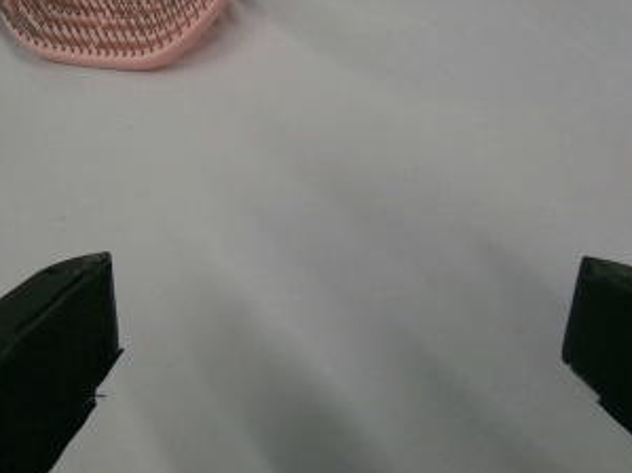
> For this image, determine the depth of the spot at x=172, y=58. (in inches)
8 in.
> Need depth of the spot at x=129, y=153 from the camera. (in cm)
18 cm.
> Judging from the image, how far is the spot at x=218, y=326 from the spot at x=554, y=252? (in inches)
4 in.
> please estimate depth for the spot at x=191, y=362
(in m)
0.14 m.
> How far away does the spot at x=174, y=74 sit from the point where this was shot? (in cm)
20 cm.
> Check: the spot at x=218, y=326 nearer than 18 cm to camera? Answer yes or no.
Yes.
